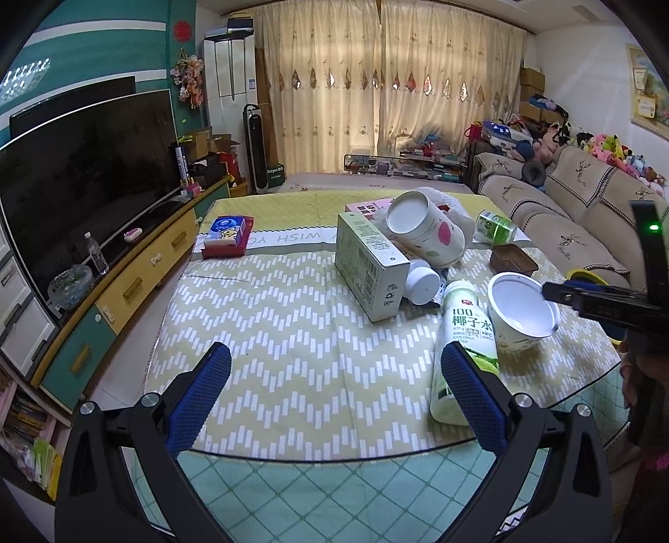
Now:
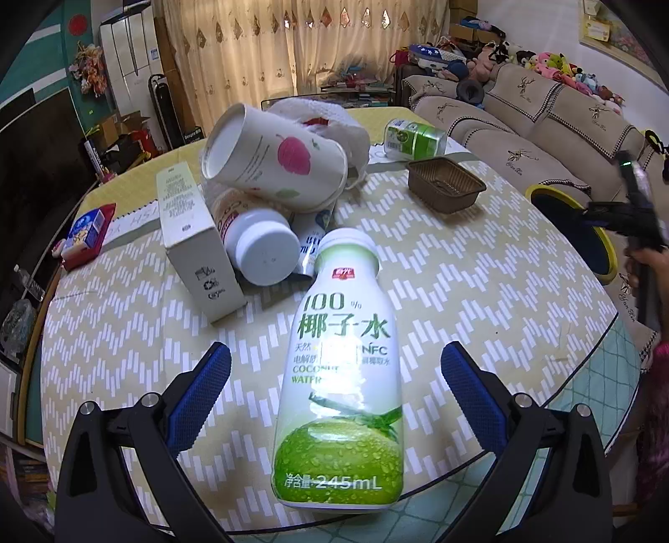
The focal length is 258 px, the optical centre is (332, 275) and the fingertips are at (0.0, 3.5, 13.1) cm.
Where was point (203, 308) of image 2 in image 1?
[369, 311]
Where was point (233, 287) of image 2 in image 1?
[398, 301]
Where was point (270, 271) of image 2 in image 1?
[422, 296]
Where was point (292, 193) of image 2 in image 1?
[435, 254]
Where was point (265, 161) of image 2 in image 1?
[432, 233]
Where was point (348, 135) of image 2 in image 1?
[461, 222]
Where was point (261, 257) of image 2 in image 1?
[422, 287]
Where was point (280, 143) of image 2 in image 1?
[440, 224]
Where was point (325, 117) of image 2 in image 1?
[449, 206]
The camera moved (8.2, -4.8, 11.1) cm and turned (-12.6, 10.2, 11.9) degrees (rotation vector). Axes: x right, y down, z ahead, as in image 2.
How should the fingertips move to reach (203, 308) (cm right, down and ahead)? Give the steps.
Same point in image 1: (369, 311)
Lens distortion: too large to triangulate
Depth by eye ~ 15.0 cm
Right of the camera ~ -8.3 cm
Down from the camera ~ 2.1 cm
From the fingertips = (right, down, depth) - fingertips = (-8.3, 2.1, 15.0) - (0.0, 3.5, 13.1) = (-8.3, -1.4, 1.9) cm
Is that point where the fingertips would close? no
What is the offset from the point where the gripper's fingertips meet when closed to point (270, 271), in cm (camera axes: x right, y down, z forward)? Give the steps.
Same point in image 1: (422, 296)
Lens distortion: too large to triangulate
Depth by eye ~ 15.4 cm
Right of the camera = (x - centre x) * depth / focal length = (270 - 332) * 15.4 / 258 = -3.7 cm
Down from the camera = (y - centre y) * depth / focal length = (271 - 275) * 15.4 / 258 = -0.2 cm
From the fingertips = (right, down, depth) - fingertips = (-3.7, -0.2, 15.4) - (0.0, 3.5, 13.1) = (-3.7, -3.7, 2.3) cm
Is that point where the fingertips would close? no
